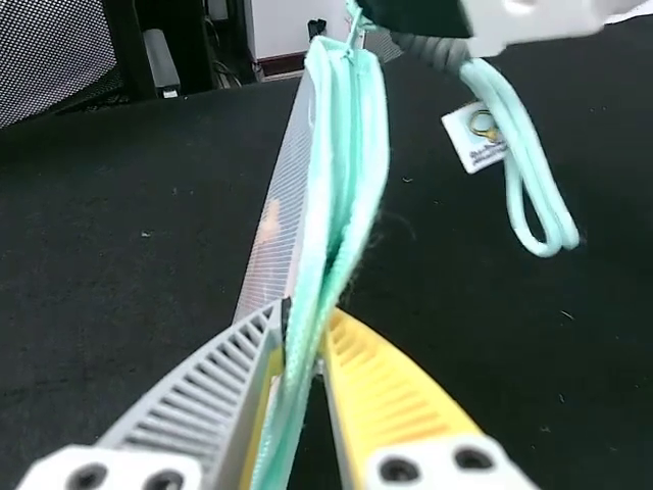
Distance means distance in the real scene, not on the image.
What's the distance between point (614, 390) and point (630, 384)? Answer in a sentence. Taking depth into account, point (614, 390) and point (630, 384) are 1.3 cm apart.
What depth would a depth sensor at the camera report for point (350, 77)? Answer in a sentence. Point (350, 77) sits 15.4 cm from the camera.
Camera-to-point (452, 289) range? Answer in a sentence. Point (452, 289) has a depth from the camera of 33.9 cm.
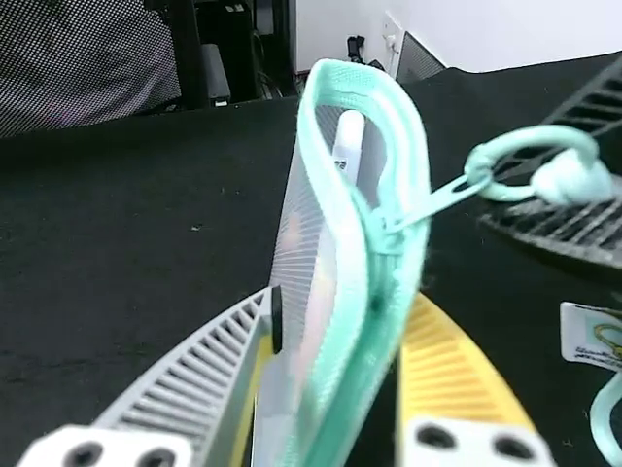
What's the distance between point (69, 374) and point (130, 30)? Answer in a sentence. Taking depth into account, point (69, 374) and point (130, 30) are 48.9 cm apart.
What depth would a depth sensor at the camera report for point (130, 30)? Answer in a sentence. Point (130, 30) sits 61.2 cm from the camera.
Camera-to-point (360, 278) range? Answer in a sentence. Point (360, 278) has a depth from the camera of 11.0 cm.
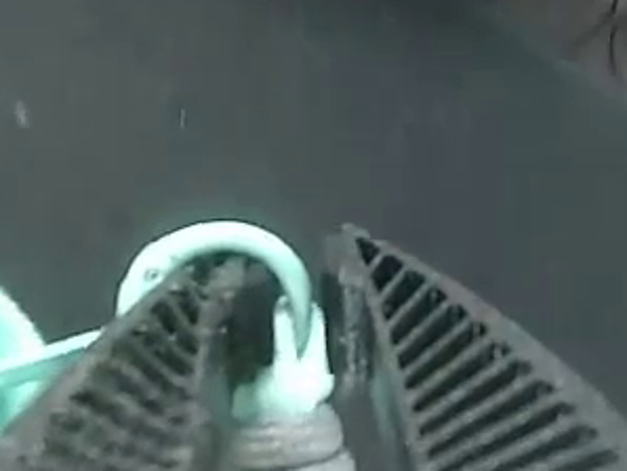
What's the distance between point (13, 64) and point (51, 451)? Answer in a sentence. Taking depth into account, point (13, 64) and point (51, 451) are 29.5 cm apart.
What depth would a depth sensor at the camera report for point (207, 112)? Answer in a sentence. Point (207, 112) sits 37.5 cm from the camera.
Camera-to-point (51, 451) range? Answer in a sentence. Point (51, 451) has a depth from the camera of 9.6 cm.
